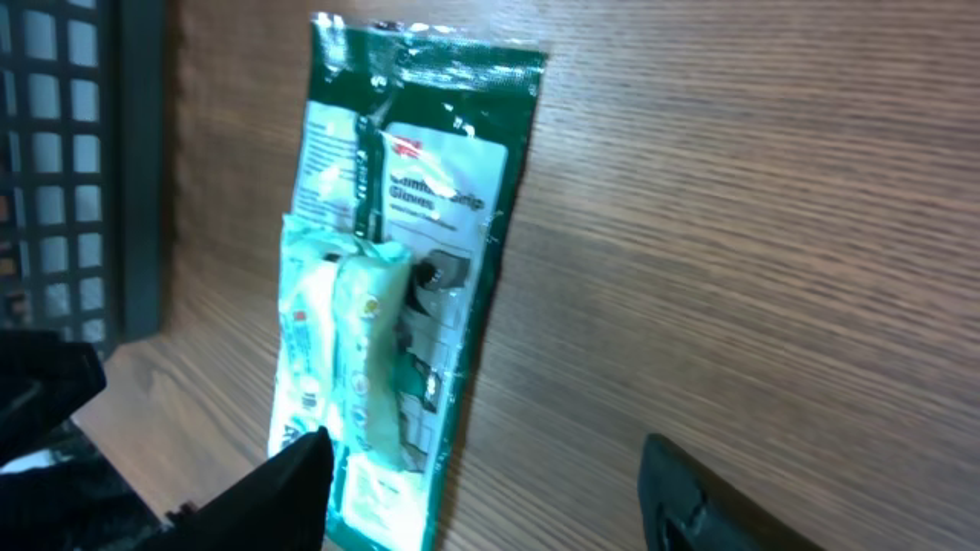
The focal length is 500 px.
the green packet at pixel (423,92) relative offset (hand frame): 3 cm left, 5 cm up, 17 cm forward
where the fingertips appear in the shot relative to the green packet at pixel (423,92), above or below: below
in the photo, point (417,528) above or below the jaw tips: below
